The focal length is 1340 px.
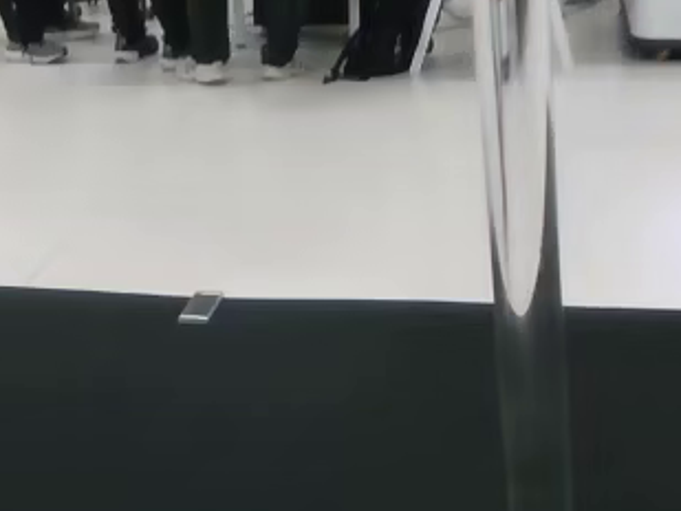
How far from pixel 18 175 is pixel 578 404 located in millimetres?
2998

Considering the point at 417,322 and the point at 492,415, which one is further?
the point at 417,322

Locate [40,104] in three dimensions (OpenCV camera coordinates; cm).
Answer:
(-93.6, -47.2, 420.4)

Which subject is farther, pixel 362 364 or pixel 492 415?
pixel 362 364

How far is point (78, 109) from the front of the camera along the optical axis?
4139mm

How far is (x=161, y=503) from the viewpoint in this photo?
0.580m

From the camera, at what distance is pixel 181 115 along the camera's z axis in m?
4.067

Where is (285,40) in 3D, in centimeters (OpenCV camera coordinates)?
(-17.7, -68.5, 433.8)

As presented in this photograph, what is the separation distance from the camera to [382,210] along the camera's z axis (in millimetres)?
3203

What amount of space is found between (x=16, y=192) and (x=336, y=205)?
0.808 m

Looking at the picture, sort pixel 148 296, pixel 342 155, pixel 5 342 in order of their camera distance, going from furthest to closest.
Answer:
pixel 342 155 → pixel 148 296 → pixel 5 342

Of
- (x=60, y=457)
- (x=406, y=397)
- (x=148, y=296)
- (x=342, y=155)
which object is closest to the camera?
(x=60, y=457)

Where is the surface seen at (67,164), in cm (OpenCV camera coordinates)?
(-72.8, -24.5, 357.7)

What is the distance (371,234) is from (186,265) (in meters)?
0.438

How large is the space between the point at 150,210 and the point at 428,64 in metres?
1.693

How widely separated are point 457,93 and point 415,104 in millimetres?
177

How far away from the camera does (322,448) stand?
2.057ft

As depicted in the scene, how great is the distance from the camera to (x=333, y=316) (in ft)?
2.567

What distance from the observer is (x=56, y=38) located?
4905 millimetres

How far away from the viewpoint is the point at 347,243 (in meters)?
2.996

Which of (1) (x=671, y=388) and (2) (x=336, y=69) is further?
(2) (x=336, y=69)

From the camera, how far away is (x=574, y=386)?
68.3cm

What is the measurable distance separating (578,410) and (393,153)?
3.021m
